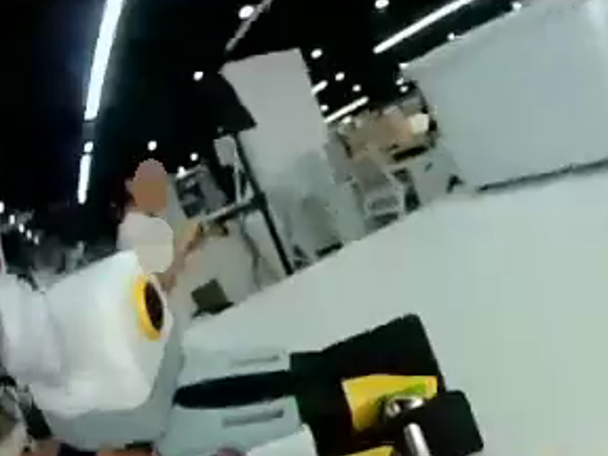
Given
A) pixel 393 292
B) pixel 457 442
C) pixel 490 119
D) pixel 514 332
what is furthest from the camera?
pixel 490 119

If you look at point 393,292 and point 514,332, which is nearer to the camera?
point 514,332

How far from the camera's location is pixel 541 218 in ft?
1.573

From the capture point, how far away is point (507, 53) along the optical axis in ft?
2.149

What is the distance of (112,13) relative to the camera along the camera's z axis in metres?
2.766

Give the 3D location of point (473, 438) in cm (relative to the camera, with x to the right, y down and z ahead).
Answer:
(5.7, 7.6, 13.9)

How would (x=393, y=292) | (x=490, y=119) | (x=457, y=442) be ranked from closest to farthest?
1. (x=457, y=442)
2. (x=393, y=292)
3. (x=490, y=119)

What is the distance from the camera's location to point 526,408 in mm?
179

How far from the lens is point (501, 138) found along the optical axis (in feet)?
2.463

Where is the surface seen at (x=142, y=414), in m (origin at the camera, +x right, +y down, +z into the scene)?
(-0.069, 0.070, 0.159)

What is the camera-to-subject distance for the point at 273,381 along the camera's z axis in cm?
20.7

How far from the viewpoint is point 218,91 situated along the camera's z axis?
6.465 feet

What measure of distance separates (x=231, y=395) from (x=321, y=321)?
25.0 centimetres

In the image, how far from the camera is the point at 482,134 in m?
0.778

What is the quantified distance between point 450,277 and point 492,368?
19.5cm

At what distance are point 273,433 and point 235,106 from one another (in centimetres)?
195.1

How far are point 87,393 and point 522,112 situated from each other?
0.755 metres

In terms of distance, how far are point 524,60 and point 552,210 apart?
29.9 cm

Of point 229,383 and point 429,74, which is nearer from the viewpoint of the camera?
point 229,383

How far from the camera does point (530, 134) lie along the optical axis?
69.6cm

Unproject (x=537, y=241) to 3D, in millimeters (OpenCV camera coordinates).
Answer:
(235, 13, 407)

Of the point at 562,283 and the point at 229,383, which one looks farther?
the point at 562,283

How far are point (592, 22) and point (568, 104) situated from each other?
0.150 metres
